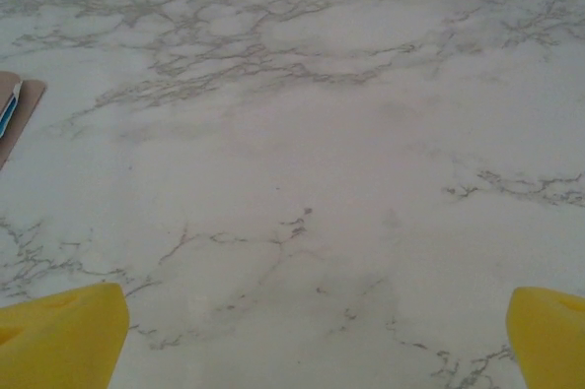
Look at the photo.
- How far forward along the gripper's axis does the files at (x=8, y=111) sit relative to the gripper's fingertips, in centimeters?
- Close to 12.2 centimeters.
- Is the files at (x=8, y=111) sitting left or right of the fingertips?
- Left, that's it.
- how far is the files at (x=8, y=111) off the gripper line vertically in the hand cam
Answer in centimeters.
- About 0.8 centimeters up.
